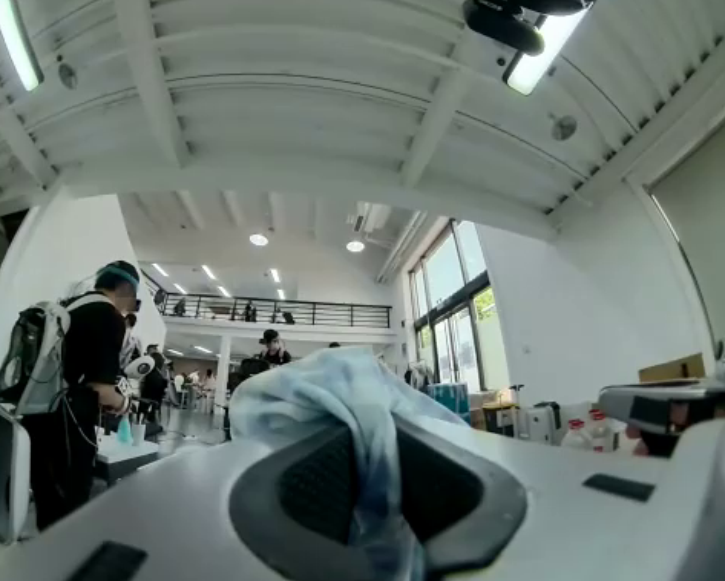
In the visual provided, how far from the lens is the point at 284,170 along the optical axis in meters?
1.733

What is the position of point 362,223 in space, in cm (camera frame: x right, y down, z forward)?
(-0.6, -176.6, 593.9)

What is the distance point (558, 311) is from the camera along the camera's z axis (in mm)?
2267

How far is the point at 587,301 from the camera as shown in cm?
190.0

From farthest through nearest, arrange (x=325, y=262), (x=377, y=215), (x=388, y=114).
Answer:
(x=325, y=262) > (x=377, y=215) > (x=388, y=114)

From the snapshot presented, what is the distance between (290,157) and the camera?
1.777m

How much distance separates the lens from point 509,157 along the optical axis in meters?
1.719

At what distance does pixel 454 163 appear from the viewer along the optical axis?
1.849m

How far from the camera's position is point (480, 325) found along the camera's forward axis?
4.197m

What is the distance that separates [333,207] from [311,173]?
4782mm

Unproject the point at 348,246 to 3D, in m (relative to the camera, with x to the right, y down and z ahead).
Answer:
(-0.434, -1.391, 7.170)

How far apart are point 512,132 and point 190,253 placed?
838.2 cm

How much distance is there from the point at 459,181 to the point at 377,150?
857mm

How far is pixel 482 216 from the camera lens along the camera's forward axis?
2.105m

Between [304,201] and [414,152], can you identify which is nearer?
[414,152]

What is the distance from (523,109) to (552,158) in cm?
67.5

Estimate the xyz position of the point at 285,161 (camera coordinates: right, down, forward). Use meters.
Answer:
(-0.640, -1.073, 1.757)

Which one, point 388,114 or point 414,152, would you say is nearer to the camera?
point 388,114

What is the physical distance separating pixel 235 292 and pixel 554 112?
26.669 ft

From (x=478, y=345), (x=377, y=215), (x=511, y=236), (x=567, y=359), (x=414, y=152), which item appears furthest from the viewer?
(x=377, y=215)

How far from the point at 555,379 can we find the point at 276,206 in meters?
7.321

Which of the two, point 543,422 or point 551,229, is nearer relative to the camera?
point 543,422

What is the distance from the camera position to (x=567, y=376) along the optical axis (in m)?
2.031
